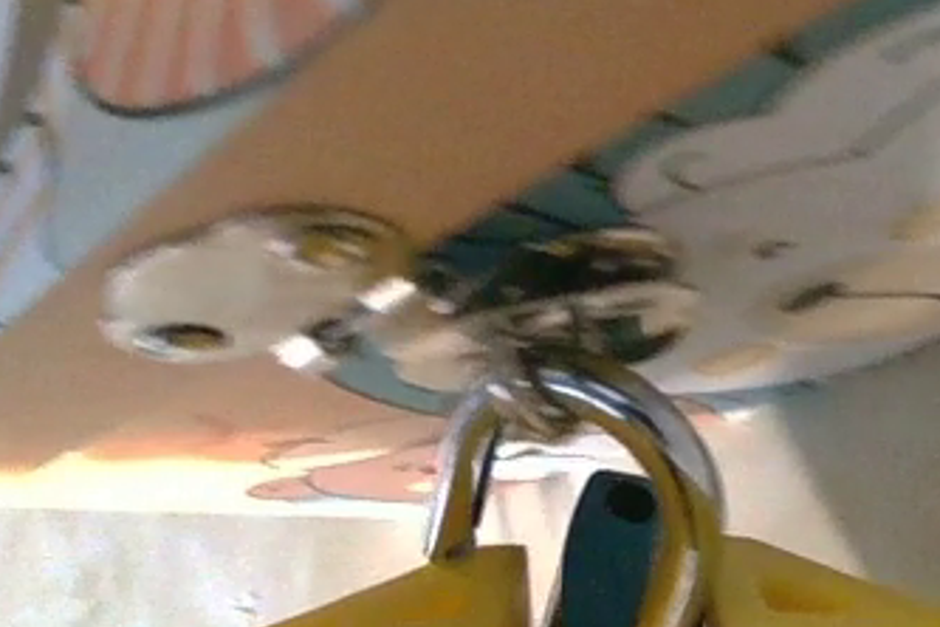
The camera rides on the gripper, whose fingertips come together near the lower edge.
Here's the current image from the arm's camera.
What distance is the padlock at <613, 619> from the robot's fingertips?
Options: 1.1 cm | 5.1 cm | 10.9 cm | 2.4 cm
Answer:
1.1 cm
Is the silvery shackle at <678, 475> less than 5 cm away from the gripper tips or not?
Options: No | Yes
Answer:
Yes
